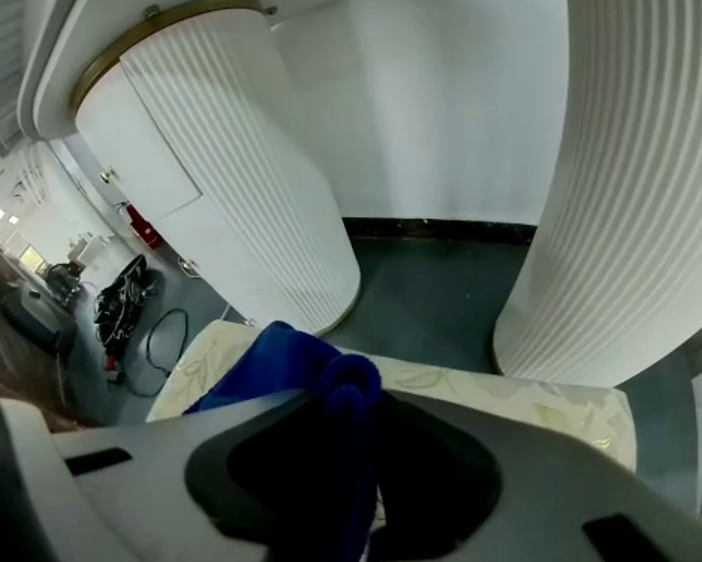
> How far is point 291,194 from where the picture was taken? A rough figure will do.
14 in
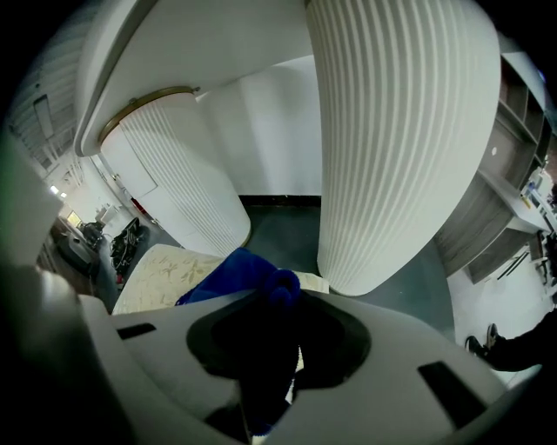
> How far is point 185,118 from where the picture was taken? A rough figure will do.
11 in
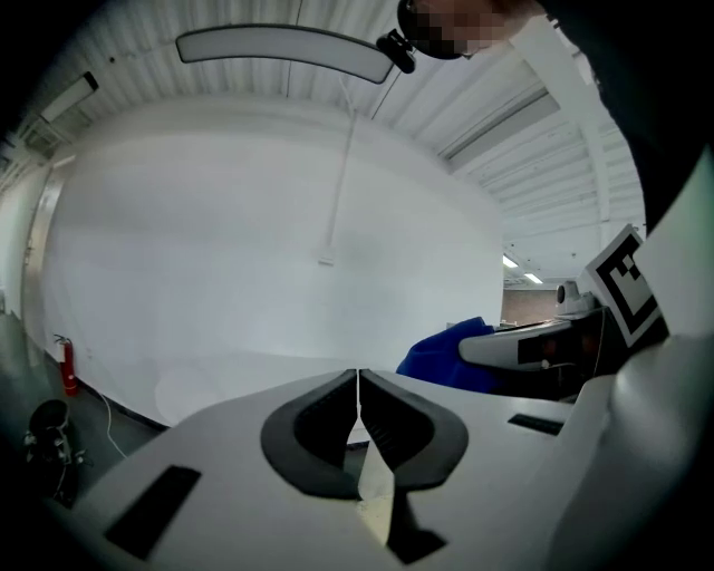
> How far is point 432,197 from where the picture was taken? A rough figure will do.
45 in
